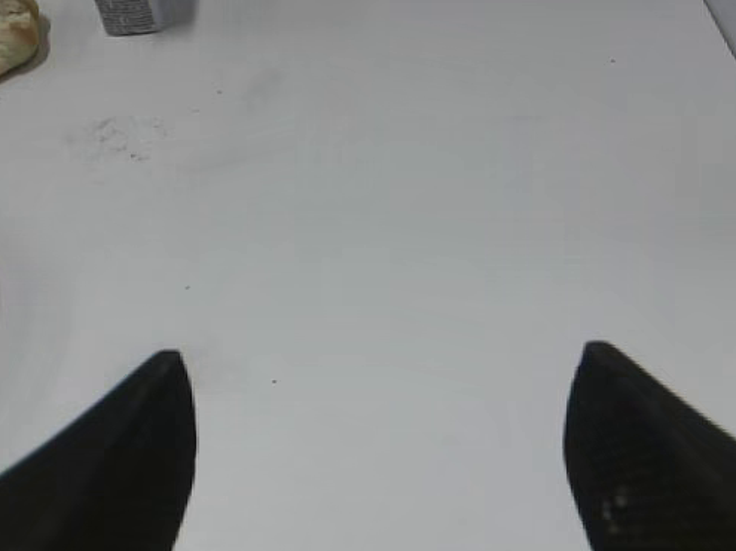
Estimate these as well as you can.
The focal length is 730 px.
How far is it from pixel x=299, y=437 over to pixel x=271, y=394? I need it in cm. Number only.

2.7

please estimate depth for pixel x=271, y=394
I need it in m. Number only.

0.365

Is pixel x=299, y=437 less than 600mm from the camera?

yes

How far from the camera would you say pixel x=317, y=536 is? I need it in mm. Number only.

325

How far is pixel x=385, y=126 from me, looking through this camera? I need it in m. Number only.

0.471

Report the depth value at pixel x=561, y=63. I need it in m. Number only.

0.500

